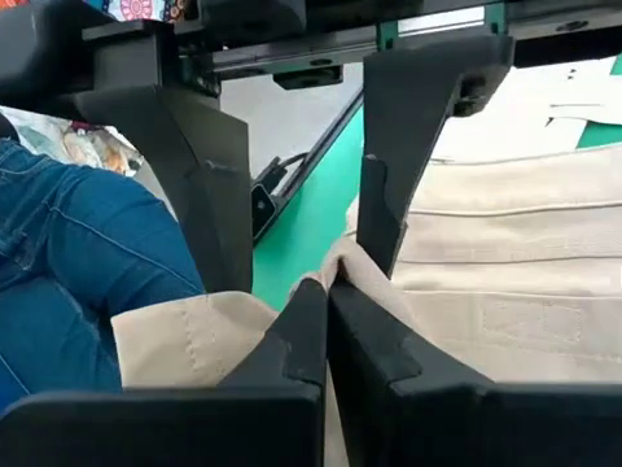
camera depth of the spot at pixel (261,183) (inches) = 16.3
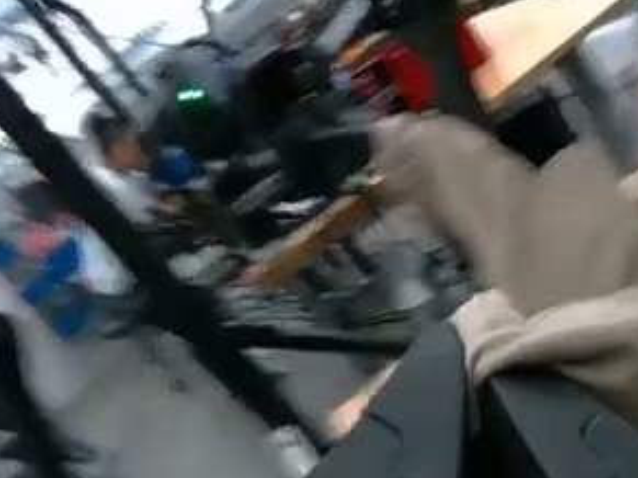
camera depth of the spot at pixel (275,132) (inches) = 21.0
